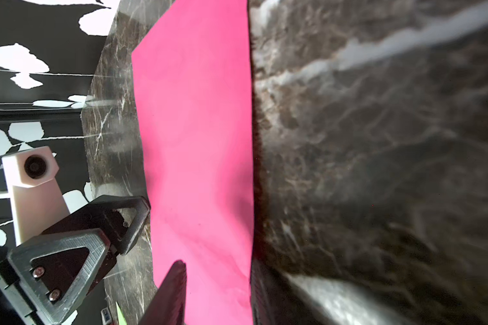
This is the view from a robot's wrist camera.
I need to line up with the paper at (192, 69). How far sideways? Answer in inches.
Left by 0.6 in.

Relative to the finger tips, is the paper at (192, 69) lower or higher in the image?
Higher.

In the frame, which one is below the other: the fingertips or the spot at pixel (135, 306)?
The spot at pixel (135, 306).

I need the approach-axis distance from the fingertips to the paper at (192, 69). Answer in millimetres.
62 mm.

